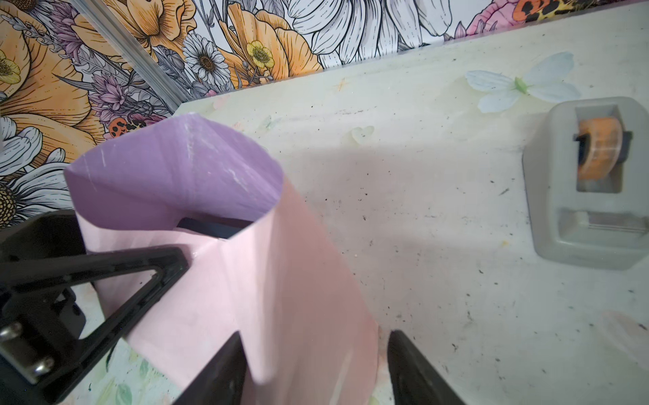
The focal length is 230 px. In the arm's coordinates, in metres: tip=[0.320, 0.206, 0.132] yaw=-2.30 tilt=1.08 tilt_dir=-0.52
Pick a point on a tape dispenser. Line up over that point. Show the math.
Tape dispenser: at (586, 152)
Spot straight below the gripper: (368, 356)
Error right in the image ≈ 0.180 m
Error up in the image ≈ 0.114 m
Image right, in the arm's axes = (cos(yaw), sin(yaw)) = (cos(-2.30), sin(-2.30)) = (-0.666, -0.746)
Image up, in the arm's axes = (-sin(yaw), cos(yaw)) = (0.746, -0.666)
Move = error right × image right + error up × image up = 0.180 × (-0.666, -0.746) + 0.114 × (0.746, -0.666) = (-0.035, -0.210) m
New position = tip + move = (0.320, 0.206) + (-0.035, -0.210) = (0.285, -0.004) m
Length of the move = √((-0.035)² + (-0.210)²) = 0.213 m
Lined up before moving (within 0.02 m)? 0.213 ≥ 0.02, so no
